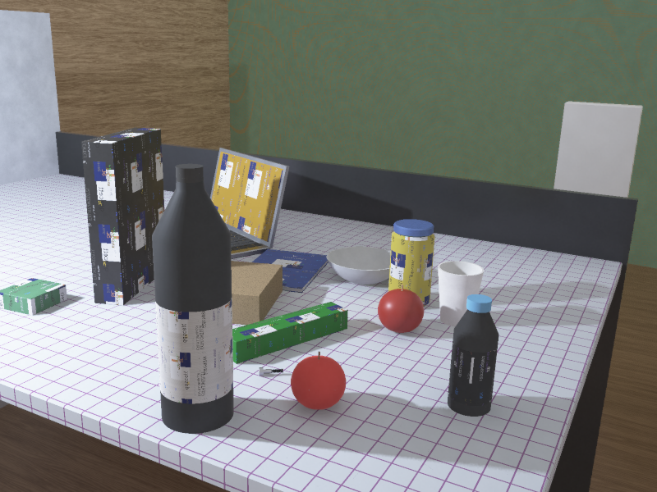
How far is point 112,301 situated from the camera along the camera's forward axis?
3.749ft

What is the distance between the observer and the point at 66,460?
6.319ft

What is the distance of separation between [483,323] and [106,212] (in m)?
0.651

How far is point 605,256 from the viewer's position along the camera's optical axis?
4.819 feet

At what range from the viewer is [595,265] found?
1433 millimetres

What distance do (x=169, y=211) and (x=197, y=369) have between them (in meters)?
0.184

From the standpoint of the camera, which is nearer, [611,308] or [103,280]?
[103,280]

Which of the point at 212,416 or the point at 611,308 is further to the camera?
the point at 611,308

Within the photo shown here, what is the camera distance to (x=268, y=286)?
1.119m

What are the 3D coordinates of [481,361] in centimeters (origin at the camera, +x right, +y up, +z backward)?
(18.8, -14.1, -80.4)

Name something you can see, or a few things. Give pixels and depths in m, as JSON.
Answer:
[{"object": "bowl", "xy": [360, 262], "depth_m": 1.358}, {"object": "cup", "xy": [457, 289], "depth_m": 1.066}, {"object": "box", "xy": [32, 296], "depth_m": 1.094}, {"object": "bottle", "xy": [194, 308], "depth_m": 0.729}]

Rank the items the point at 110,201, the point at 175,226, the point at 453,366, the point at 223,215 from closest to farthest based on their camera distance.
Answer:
1. the point at 175,226
2. the point at 453,366
3. the point at 110,201
4. the point at 223,215

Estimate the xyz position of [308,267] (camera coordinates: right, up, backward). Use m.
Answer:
(-0.041, -0.044, -1.337)

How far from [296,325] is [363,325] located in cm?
13.7

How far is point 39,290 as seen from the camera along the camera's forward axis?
1119 millimetres

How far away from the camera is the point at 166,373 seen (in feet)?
2.501

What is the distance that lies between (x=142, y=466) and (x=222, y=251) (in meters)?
1.402

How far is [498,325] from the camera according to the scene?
110.5cm
